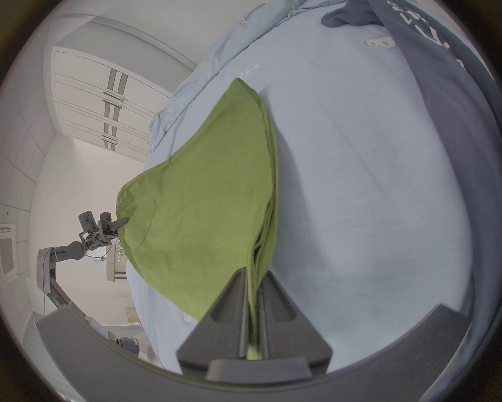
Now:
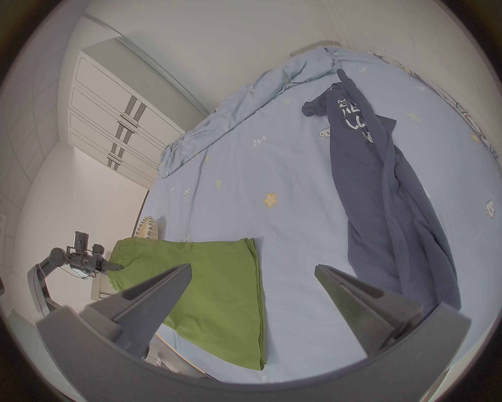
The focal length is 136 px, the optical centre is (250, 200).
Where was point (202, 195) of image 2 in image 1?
hidden
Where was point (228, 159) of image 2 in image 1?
[204, 112]
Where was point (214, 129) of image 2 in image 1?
[195, 79]
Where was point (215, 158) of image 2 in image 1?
[191, 115]
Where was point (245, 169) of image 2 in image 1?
hidden
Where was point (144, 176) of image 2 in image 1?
[143, 151]
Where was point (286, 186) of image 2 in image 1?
[304, 146]
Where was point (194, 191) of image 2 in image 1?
hidden
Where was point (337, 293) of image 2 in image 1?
on the gripper
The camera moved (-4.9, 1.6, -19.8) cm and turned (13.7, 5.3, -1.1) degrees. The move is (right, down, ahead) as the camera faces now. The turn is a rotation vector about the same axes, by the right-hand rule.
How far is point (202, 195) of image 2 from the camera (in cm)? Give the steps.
Same point in image 1: hidden, so can't triangulate
Depth ≈ 50.0 cm
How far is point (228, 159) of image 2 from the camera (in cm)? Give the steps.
Same point in image 1: (204, 112)
Lens distortion: too large to triangulate
Depth ≈ 50.5 cm
